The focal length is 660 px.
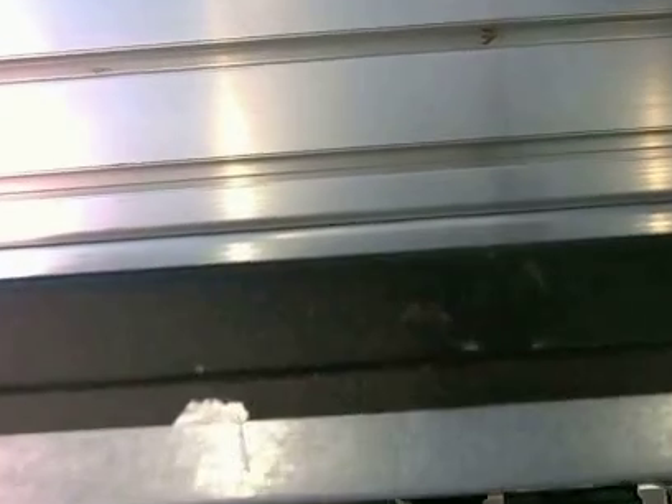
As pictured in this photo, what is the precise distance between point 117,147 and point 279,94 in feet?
0.192

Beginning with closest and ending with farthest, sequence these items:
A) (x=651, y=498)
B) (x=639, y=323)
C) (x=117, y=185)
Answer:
(x=639, y=323)
(x=651, y=498)
(x=117, y=185)

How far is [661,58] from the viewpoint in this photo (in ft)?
0.700

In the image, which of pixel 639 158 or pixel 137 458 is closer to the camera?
pixel 137 458

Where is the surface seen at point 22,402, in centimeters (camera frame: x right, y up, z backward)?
(-2.4, -1.1, -5.2)

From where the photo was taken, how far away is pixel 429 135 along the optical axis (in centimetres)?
22.4

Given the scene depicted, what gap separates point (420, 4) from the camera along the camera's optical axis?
22.0cm

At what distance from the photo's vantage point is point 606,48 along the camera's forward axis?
21.6cm

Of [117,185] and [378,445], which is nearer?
[378,445]

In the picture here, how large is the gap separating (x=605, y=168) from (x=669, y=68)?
4.0cm

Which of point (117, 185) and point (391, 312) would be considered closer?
point (391, 312)

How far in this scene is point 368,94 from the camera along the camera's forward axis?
225mm

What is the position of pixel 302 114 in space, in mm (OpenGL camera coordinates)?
(-11, 47, -227)

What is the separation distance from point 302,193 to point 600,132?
10.5cm

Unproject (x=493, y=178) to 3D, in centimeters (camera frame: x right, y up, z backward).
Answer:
(5.5, 2.5, -22.3)

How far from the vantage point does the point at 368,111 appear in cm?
22.5

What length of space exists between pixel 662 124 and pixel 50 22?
0.697 feet

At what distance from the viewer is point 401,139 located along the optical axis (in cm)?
22.5

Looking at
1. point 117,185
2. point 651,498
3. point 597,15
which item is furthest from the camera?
point 117,185

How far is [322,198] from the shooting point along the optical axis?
9.01 inches

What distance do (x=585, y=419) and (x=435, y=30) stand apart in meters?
0.197

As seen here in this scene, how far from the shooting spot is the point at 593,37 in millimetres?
216
